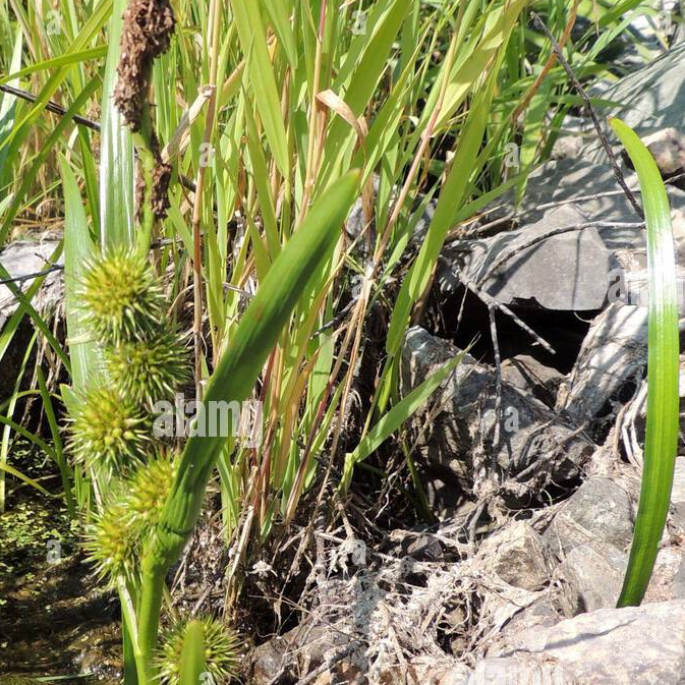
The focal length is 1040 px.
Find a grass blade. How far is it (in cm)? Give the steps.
Pixel: (657, 374)
Endpoints: (640, 140), (640, 603)
Apparent size = 603 - 140 = 463 px
Actual size: about 26.6 cm
Distance = focal length * actual size / apparent size = 1040 * 26.6 / 463 = 59.7 cm
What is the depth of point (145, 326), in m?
0.449
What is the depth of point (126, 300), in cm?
44.1
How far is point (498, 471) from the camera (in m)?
0.902
